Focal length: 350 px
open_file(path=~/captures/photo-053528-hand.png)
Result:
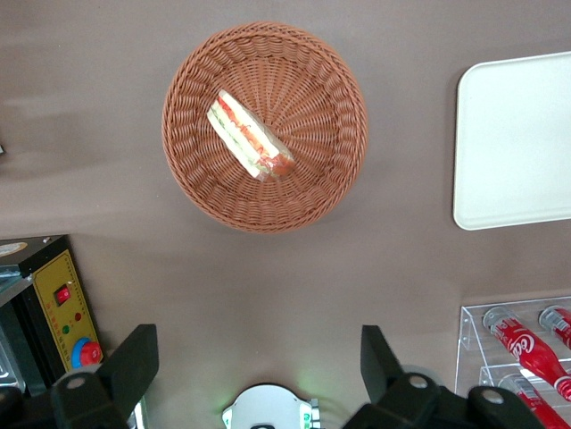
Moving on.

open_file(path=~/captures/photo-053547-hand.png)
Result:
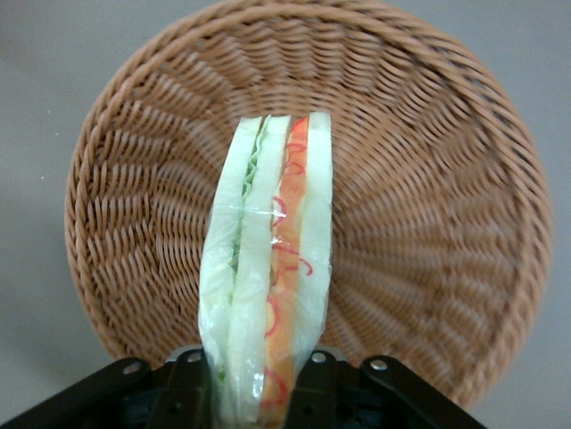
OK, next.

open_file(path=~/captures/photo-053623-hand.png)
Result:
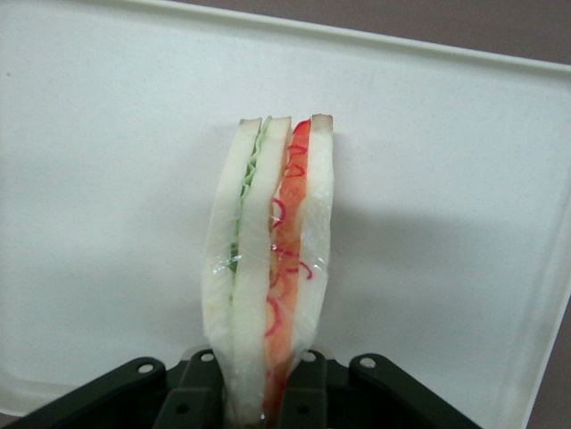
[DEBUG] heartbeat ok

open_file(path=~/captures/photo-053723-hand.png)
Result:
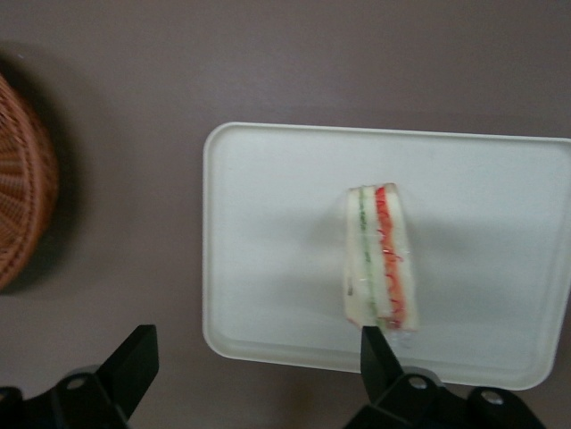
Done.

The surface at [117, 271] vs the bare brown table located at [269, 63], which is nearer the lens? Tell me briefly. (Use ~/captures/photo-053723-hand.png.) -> the bare brown table located at [269, 63]
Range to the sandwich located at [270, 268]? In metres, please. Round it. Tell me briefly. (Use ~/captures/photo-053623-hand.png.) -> It's about 0.13 metres away.
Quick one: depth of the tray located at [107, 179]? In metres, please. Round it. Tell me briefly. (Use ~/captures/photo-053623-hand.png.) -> Somewhere near 0.21 metres.
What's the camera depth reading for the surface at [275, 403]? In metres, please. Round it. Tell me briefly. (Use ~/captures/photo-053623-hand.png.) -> It's 0.11 metres away.
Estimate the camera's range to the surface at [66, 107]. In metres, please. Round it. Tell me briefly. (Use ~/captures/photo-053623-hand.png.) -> About 0.20 metres from the camera.
